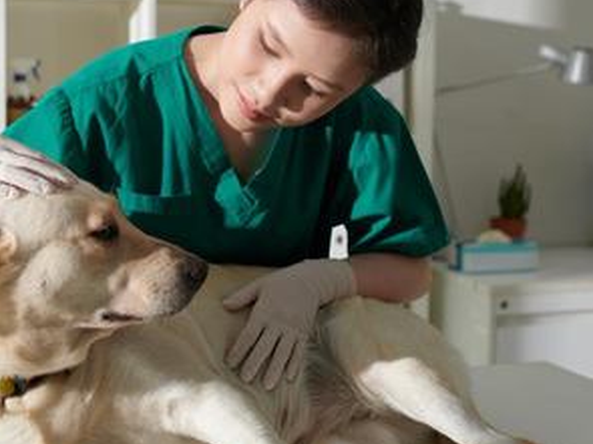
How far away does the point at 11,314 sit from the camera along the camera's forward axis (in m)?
0.89

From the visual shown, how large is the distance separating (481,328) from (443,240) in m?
1.63

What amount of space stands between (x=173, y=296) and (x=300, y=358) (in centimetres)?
28

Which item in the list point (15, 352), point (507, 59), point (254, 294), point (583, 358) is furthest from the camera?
point (507, 59)

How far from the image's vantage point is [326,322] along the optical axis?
1.22m

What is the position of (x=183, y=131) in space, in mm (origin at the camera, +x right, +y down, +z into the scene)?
(-129, -103, 1236)

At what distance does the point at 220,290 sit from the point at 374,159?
0.25m

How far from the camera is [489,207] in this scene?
142 inches

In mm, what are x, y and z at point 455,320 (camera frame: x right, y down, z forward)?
(442, 275, 3045)

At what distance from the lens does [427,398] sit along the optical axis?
1.12 m

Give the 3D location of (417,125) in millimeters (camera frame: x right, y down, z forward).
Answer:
(330, -264, 3003)

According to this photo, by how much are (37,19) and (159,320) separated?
2.13 m

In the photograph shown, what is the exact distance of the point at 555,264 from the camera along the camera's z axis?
128 inches

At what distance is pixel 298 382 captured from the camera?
1.18 meters

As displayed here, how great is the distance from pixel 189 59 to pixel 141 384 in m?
0.45

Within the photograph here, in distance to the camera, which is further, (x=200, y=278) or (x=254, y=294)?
(x=254, y=294)

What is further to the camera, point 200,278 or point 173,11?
point 173,11

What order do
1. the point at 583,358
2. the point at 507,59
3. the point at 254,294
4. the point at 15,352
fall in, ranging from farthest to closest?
the point at 507,59 → the point at 583,358 → the point at 254,294 → the point at 15,352

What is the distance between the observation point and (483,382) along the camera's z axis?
1476 millimetres

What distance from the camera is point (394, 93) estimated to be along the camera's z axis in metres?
2.98

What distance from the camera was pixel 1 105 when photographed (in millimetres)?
2699

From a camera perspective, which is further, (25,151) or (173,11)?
(173,11)

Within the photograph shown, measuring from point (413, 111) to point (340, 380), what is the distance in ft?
6.17
